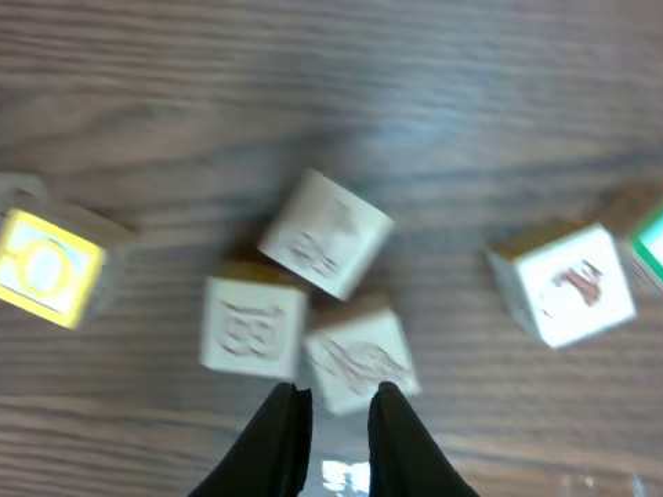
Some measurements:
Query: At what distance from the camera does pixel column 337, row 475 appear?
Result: 18.5 centimeters
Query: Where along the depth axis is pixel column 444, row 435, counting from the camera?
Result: 18.2 centimeters
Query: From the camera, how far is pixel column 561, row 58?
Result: 15.8 centimeters
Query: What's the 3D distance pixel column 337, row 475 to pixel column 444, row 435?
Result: 4.7 centimeters
